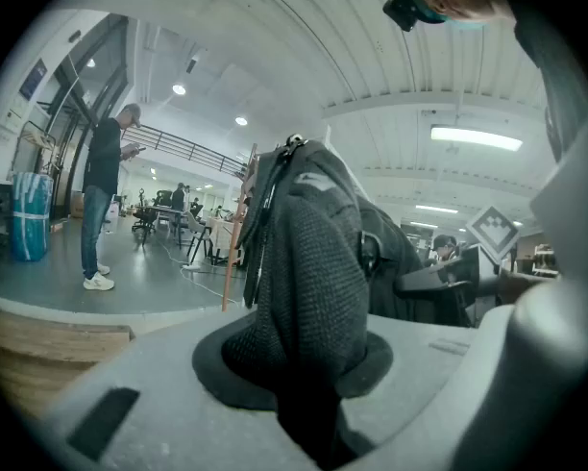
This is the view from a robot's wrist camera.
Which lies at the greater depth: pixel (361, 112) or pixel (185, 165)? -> I think pixel (185, 165).
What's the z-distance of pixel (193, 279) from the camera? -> Around 1.61 m.
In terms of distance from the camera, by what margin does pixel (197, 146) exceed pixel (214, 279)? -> Estimated 2.80 m.
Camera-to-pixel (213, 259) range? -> About 2.34 m.
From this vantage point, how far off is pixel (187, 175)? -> That's 4.53 m.
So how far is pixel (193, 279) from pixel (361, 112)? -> It's about 3.24 m.
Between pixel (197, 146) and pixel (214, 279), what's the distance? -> Roughly 5.75 m in a straight line.
